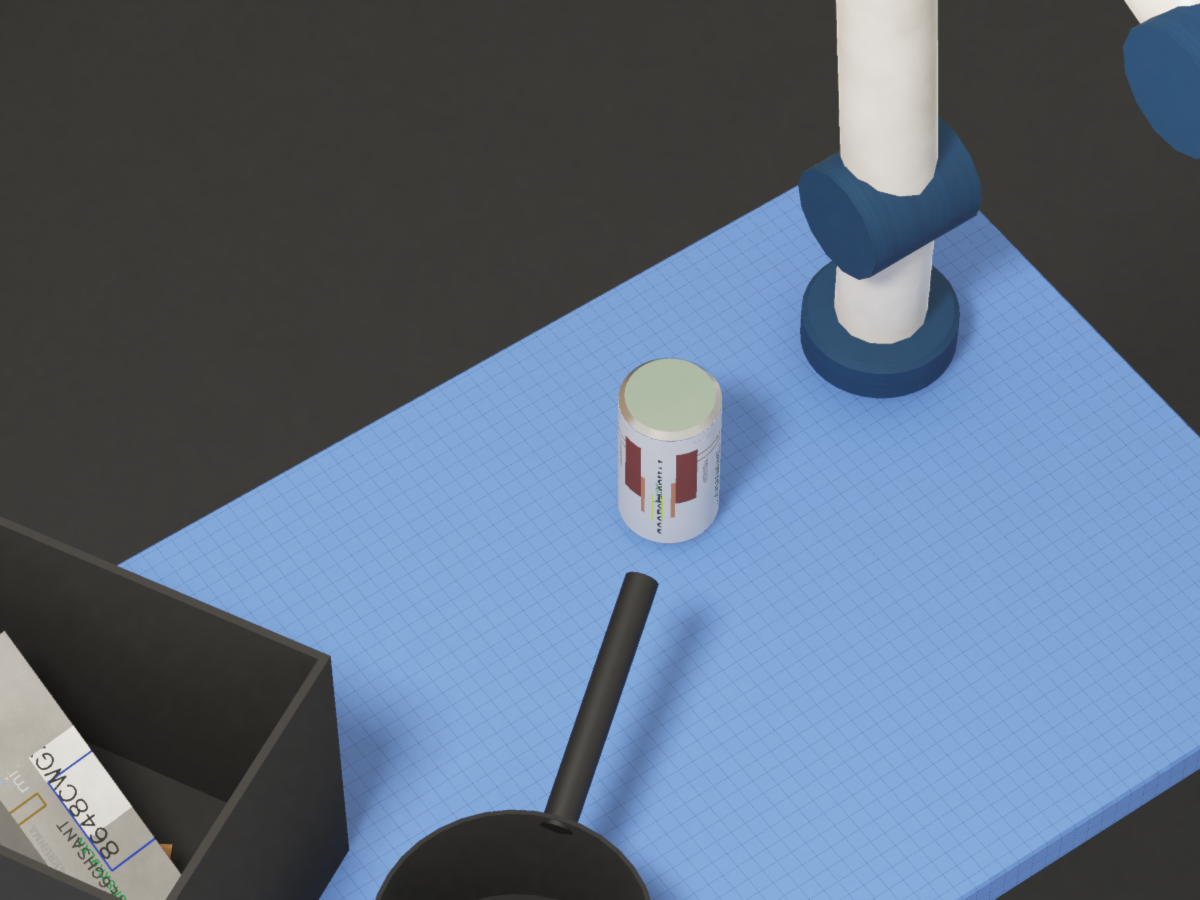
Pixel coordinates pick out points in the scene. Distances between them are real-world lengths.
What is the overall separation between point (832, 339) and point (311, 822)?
1.722 feet

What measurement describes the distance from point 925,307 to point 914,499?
131 mm

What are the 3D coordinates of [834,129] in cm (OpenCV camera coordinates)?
(22.7, -31.0, 425.8)

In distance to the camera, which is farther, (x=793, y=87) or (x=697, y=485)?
(x=793, y=87)

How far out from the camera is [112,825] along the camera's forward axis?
262.3 cm

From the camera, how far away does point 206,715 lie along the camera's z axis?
2.679 m

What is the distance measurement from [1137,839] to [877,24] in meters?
1.284

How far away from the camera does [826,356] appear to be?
2926mm

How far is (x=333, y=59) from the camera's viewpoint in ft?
14.149

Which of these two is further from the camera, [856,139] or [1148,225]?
[1148,225]

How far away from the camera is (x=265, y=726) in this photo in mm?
2654

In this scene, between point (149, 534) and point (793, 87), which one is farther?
point (793, 87)

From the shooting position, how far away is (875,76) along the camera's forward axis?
107.28 inches

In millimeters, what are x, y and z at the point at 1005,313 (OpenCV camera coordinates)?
(275, -92, 2985)

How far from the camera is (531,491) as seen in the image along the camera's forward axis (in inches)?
114.15

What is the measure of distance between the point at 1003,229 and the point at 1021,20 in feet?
0.871

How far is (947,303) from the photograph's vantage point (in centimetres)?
294.6
